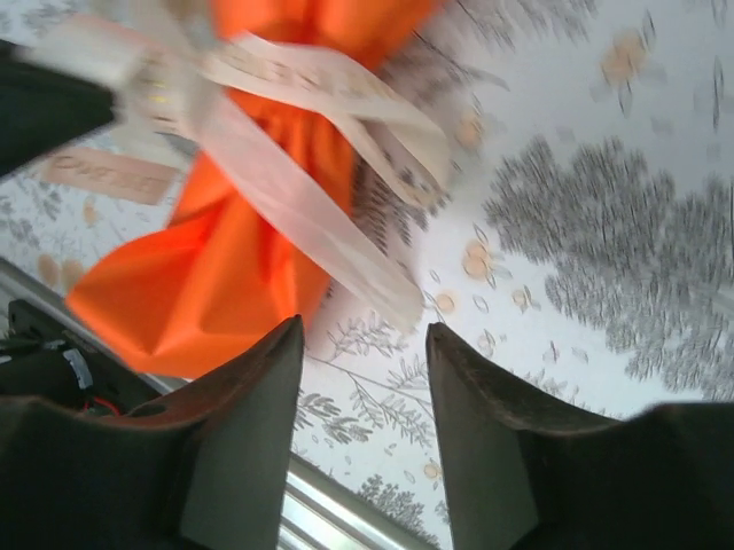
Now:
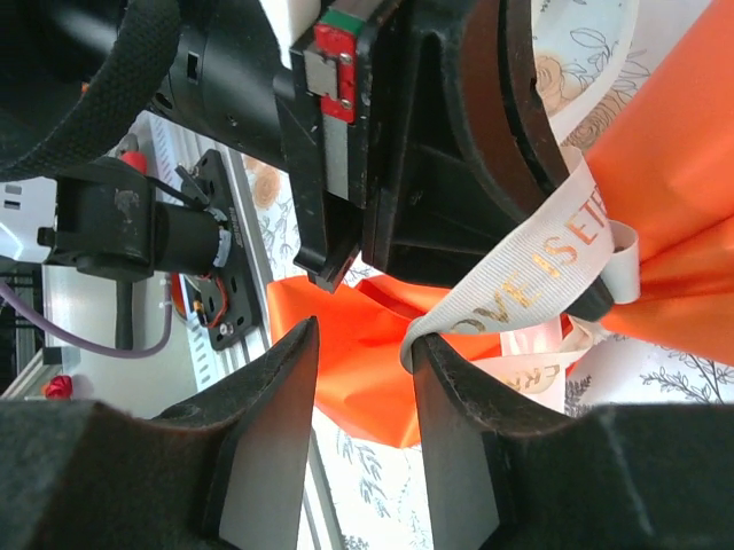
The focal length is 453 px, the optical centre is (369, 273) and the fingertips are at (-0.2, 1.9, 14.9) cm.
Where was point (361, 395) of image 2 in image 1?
[212, 312]
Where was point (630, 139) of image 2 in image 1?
out of view
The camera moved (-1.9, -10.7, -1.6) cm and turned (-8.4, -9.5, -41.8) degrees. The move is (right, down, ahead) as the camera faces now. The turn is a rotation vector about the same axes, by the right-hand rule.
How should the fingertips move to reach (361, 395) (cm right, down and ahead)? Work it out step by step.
In image 1: (212, 312)
Lens distortion: small
Without the rotation = (212, 312) rotated by (8.4, 9.5, 41.8) degrees = (321, 165)
Parallax in y = 165 - 395 = -230 px
Pixels from centre = 165 - 273 = -108 px
Depth = (focal length * move down - pixels from centre * move ahead) / parallax = (453 * (-10.7) - (-108) * (-1.6)) / (-230) = (-4847.1 - 172.8) / (-230) = -5019.9 / (-230) = 21.8 cm
Right of the camera = (x - centre x) * depth / focal length = (361 - 369) * 21.8 / 453 = -0.4 cm
Down from the camera = (y - centre y) * depth / focal length = (395 - 273) * 21.8 / 453 = 5.9 cm
Offset = (right, down, depth) - fingertips = (-0.4, 5.9, 21.8) - (-0.2, 1.9, 14.9) = (-0.2, 4.0, 6.9) cm
Between the fingers? no
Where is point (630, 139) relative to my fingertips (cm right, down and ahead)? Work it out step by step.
In image 1: out of view, so can't triangulate
Estimated depth: about 15.7 cm
Right of the camera: about 9.2 cm
Down from the camera: about -4.7 cm
Offset = (right, down, depth) - fingertips = (9.2, -4.7, 15.7) - (-0.2, 1.9, 14.9) = (9.4, -6.6, 0.8) cm
Between the fingers? no
